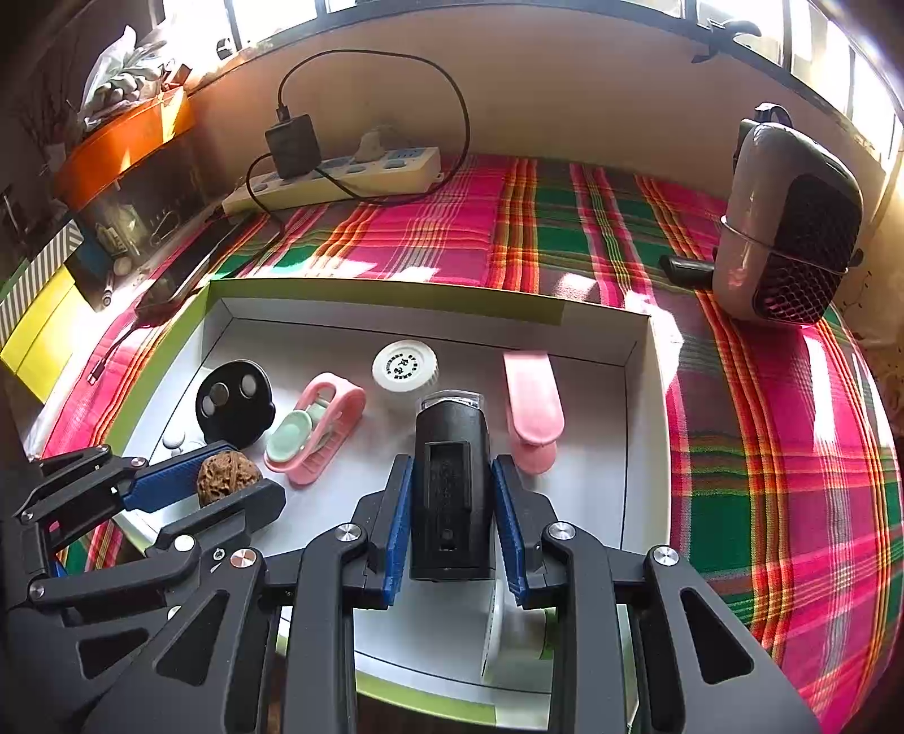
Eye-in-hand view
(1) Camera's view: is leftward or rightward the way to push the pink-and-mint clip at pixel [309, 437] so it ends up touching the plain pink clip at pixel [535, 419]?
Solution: rightward
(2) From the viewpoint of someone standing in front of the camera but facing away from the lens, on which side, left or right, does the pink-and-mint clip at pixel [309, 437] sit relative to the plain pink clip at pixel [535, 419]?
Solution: left
